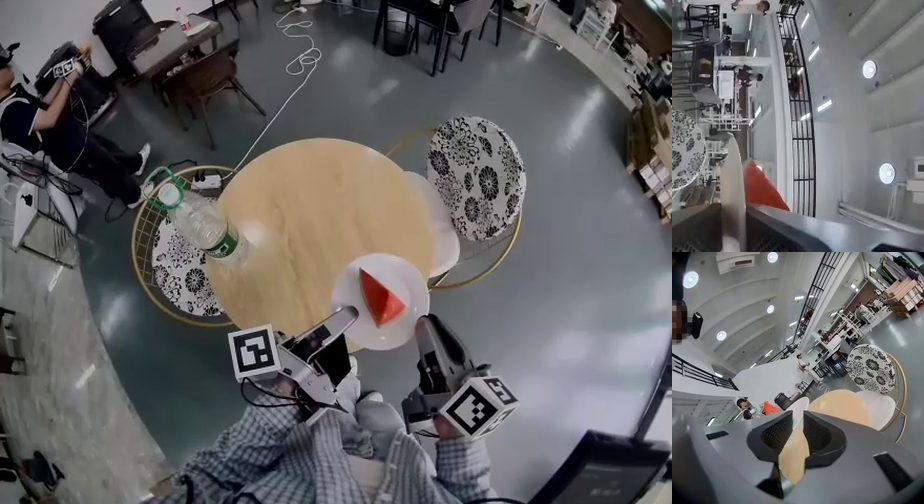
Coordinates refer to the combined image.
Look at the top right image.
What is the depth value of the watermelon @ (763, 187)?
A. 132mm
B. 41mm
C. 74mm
A
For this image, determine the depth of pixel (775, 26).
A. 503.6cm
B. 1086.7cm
A
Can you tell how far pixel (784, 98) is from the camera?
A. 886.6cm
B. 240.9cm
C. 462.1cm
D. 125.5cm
C
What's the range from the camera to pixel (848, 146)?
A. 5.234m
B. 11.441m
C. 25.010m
A
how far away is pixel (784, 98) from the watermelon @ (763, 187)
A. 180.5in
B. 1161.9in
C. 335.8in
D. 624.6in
A
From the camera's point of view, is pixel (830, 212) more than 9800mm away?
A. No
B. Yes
A
